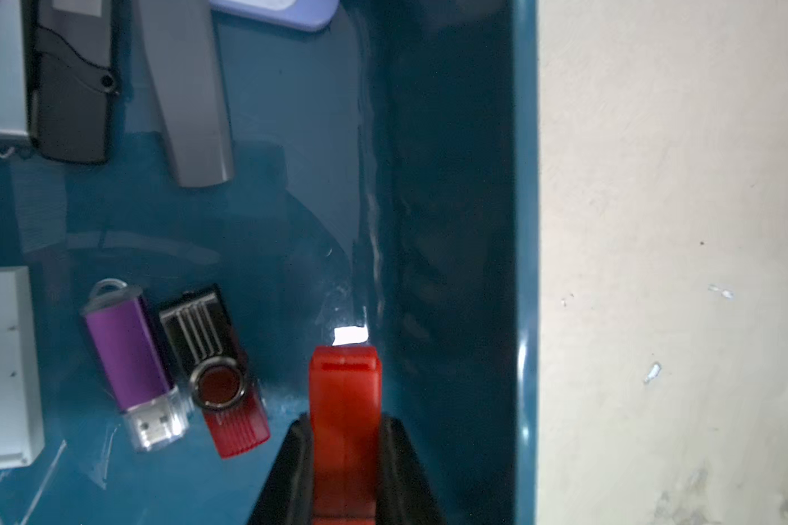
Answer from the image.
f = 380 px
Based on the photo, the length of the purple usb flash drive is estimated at 53 millimeters.
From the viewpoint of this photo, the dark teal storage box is 130 millimeters away.
